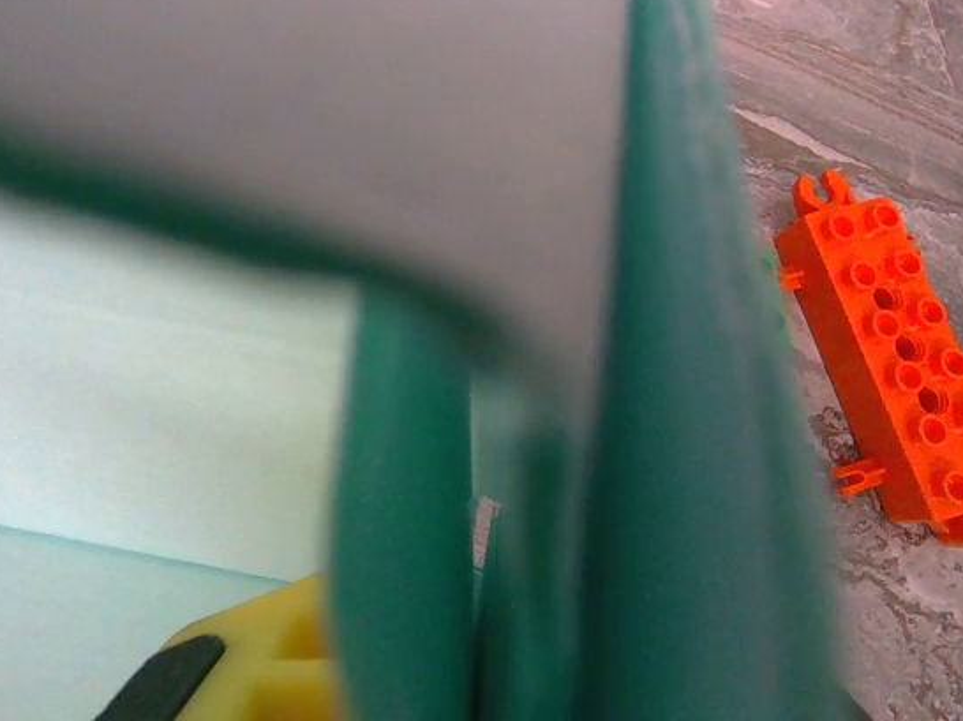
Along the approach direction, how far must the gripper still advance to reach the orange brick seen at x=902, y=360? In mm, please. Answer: About 106mm
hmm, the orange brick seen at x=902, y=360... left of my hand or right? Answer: Right
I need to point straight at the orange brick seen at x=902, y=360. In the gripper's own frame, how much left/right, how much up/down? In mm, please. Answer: Right by 127mm, then down by 31mm
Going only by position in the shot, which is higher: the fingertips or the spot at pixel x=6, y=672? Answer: The fingertips
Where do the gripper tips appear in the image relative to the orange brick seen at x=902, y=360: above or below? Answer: Below
